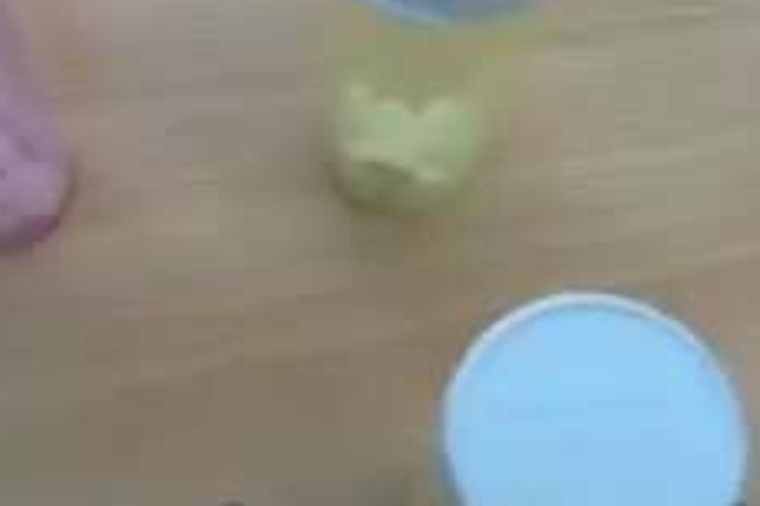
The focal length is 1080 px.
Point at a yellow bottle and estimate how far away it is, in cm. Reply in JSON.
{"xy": [576, 454], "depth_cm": 8.9}
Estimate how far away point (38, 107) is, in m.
0.139
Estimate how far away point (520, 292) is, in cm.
16.1
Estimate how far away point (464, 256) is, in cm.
16.1
